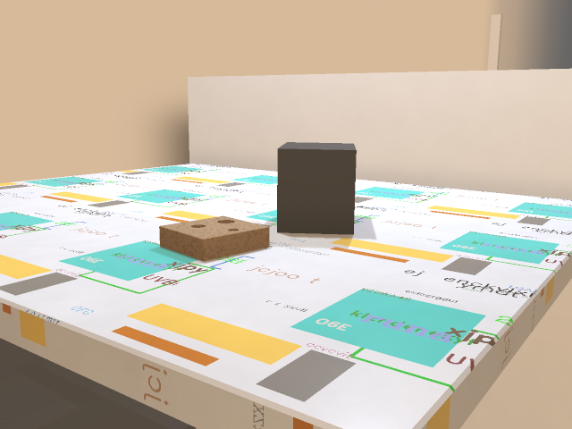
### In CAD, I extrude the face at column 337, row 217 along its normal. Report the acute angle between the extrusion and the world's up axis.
90°

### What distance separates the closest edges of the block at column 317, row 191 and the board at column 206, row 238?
45 millimeters

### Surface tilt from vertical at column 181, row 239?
0°

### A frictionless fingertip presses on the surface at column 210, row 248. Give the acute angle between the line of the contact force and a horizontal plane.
0°

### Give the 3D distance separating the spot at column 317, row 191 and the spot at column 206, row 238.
143 millimeters

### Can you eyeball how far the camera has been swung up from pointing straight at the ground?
79°

